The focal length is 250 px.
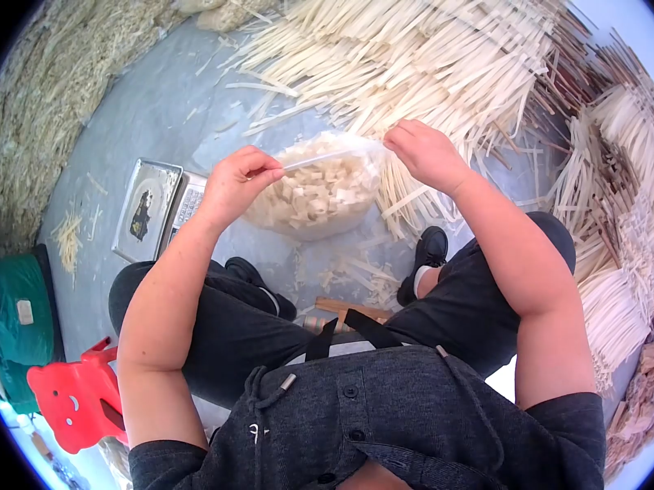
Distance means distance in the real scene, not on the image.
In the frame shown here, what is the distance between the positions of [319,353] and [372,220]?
46.9 centimetres

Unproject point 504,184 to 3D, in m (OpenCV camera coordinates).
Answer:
(0.646, -0.221, 0.729)

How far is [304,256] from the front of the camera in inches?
28.45

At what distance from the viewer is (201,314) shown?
1.123ft

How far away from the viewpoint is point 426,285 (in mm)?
584

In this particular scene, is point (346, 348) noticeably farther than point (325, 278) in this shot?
No

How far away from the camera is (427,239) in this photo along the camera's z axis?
680 millimetres

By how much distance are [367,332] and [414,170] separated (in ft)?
0.797

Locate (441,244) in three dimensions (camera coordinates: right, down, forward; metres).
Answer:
(0.331, -0.002, 0.672)

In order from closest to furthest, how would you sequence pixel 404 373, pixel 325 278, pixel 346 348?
pixel 404 373
pixel 346 348
pixel 325 278

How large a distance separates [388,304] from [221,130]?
79.8 centimetres

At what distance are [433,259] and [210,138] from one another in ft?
2.704

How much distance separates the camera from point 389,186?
69.0 cm

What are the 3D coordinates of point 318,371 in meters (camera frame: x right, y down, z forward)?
(-0.010, 0.119, 0.216)

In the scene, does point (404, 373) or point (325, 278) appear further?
point (325, 278)

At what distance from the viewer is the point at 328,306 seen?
0.692m

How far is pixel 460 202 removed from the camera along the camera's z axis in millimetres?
298

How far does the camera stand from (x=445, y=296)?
355 mm

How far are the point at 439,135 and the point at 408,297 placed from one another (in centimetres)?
47.0

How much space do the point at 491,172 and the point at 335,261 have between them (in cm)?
63.6

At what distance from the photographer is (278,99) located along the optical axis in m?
0.758

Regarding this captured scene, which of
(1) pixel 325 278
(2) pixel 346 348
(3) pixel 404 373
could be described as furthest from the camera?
(1) pixel 325 278
